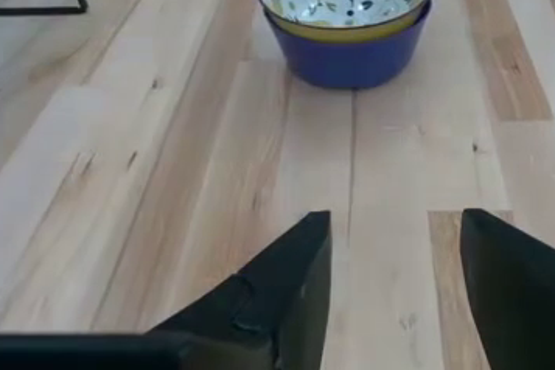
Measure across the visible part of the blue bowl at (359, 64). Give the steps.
Actual size ≈ 9.3 cm
Edge pixels: (283, 54), (416, 43)
Apparent size = √((416 - 283)² + (54 - 43)²) = 133 px
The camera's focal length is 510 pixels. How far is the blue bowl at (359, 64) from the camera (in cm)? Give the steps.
Depth = focal length × actual size / apparent size = 510 × 9.3 / 133 = 35.7 cm
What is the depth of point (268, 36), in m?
0.414
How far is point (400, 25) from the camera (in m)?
0.324
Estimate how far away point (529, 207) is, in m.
0.280
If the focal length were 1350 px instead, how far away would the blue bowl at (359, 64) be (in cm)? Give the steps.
Depth = focal length × actual size / apparent size = 1350 × 9.3 / 133 = 94.4 cm
